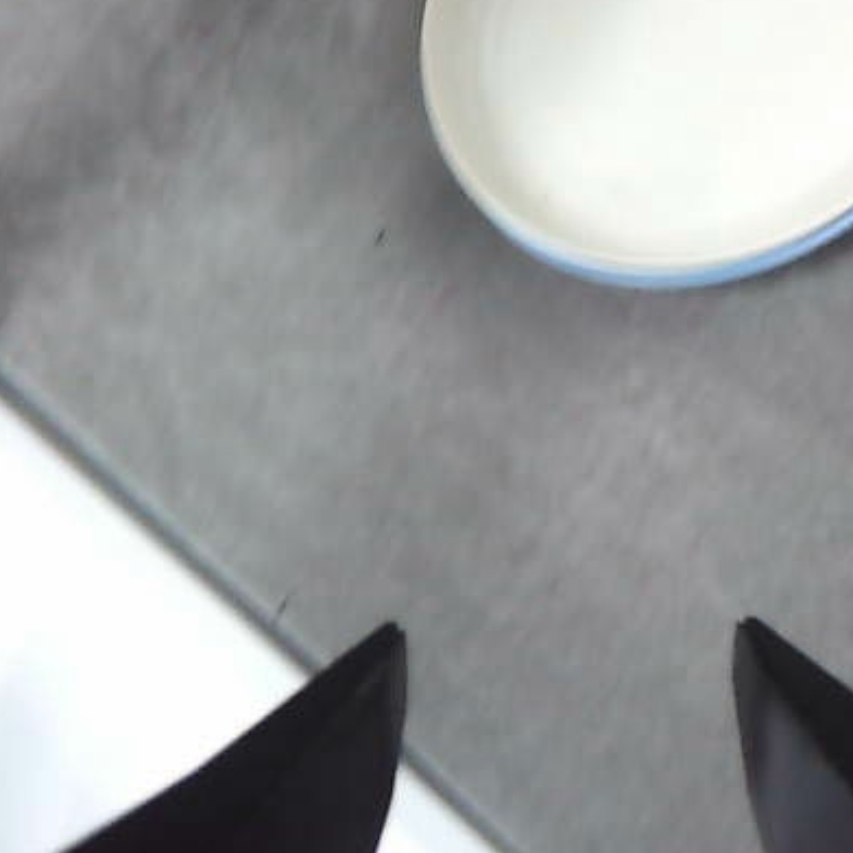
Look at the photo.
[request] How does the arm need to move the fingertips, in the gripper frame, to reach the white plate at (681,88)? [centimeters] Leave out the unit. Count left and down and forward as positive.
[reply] -4.4, -5.4, 28.6
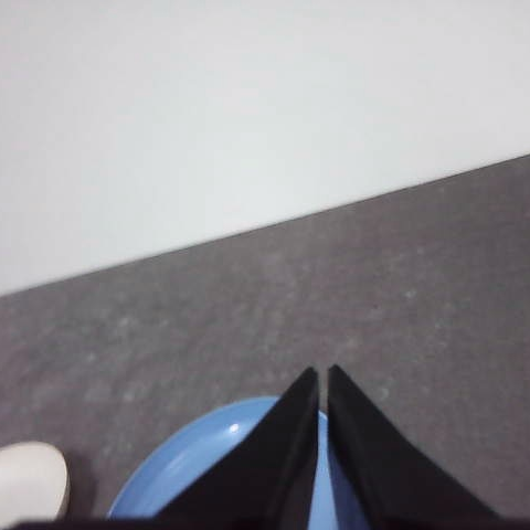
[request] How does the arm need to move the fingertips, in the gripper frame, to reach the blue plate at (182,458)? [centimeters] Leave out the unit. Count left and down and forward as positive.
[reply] 11.8, 23.9, 23.5
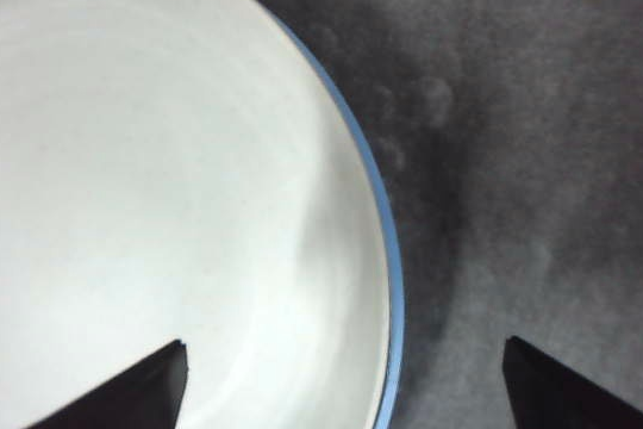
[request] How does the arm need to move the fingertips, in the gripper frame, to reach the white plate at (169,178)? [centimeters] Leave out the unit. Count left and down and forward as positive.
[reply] 5.8, -2.4, 6.5
